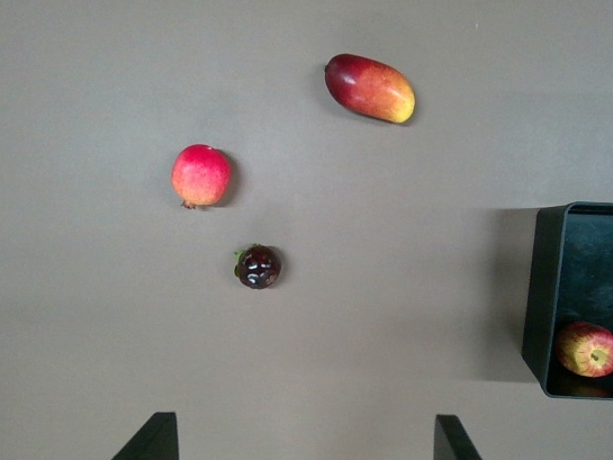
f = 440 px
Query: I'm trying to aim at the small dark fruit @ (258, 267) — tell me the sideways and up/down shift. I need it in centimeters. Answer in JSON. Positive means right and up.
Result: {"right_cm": -9.1, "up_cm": 3.2}
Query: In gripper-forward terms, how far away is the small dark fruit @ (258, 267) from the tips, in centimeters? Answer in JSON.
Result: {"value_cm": 42.6}
